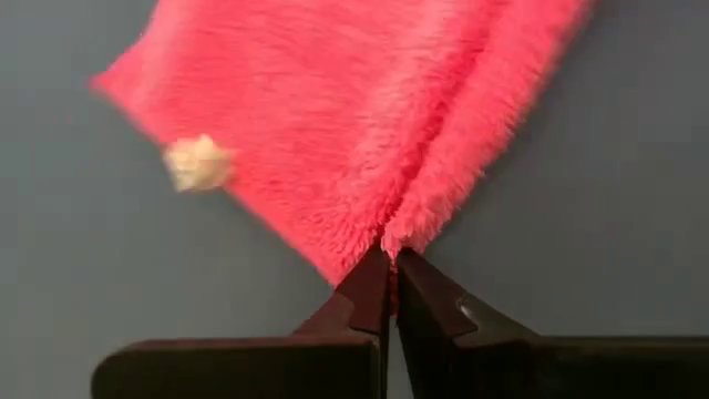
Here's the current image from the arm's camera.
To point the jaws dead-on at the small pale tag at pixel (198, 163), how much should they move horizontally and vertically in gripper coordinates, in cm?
Left by 6.7 centimeters; up by 2.5 centimeters

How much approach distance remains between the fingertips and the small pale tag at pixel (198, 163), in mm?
About 29 millimeters

